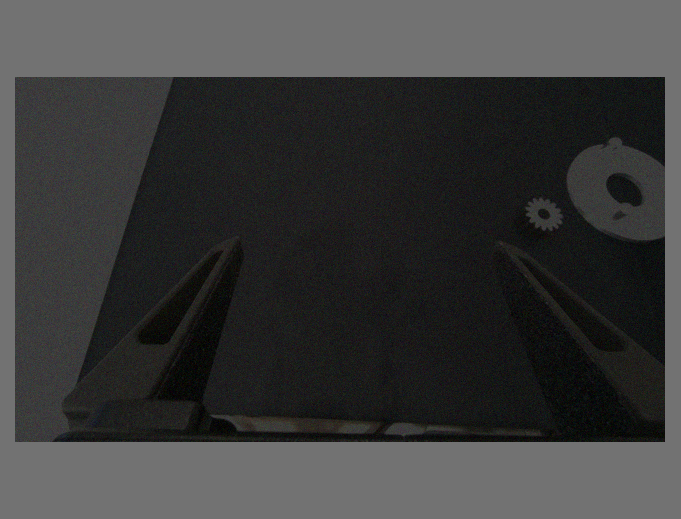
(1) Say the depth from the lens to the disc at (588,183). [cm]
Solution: 41.5
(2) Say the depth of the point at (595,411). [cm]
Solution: 7.3
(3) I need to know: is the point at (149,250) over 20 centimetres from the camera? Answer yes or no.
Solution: yes
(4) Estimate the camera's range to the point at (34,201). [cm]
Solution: 38.1
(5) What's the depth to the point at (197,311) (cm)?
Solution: 8.5
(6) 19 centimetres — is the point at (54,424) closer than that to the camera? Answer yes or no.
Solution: no
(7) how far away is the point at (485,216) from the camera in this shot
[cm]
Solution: 39.8
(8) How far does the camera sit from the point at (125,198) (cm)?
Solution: 38.6
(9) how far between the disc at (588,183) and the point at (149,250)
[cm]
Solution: 53.7
